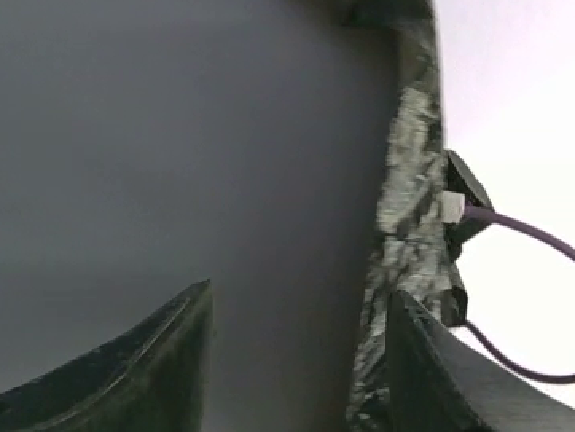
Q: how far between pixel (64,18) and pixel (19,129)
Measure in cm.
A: Just about 4 cm.
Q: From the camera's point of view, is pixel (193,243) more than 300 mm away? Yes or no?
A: no
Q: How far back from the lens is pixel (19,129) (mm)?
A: That's 200 mm.
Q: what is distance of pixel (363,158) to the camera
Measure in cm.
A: Somewhere near 19 cm.
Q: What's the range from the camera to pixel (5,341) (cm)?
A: Maybe 19 cm.
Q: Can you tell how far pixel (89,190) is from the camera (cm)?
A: About 20 cm from the camera.
